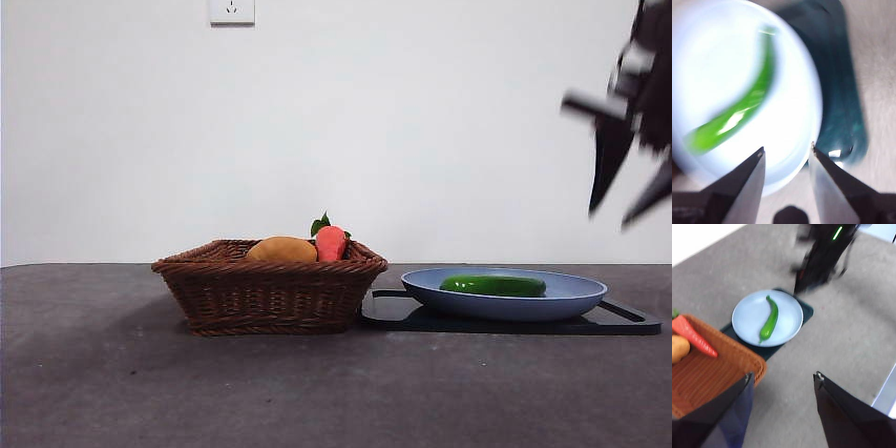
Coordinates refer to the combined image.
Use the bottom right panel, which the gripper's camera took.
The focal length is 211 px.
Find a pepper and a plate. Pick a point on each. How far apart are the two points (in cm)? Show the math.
Pepper: at (769, 319), depth ≈ 58.9 cm
Plate: at (790, 315), depth ≈ 62.5 cm
Offset across the image ≈ 6.2 cm
Depth offset = 62.5 - 58.9 = 3.6 cm
Distance = sqrt(offset across the image^2 + depth offset^2) = sqrt(6.2^2 + 3.6^2) = 7.2 cm
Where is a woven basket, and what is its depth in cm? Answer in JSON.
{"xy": [702, 383], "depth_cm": 50.3}
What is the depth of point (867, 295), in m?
0.676
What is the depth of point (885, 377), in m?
0.517
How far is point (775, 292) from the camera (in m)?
0.661
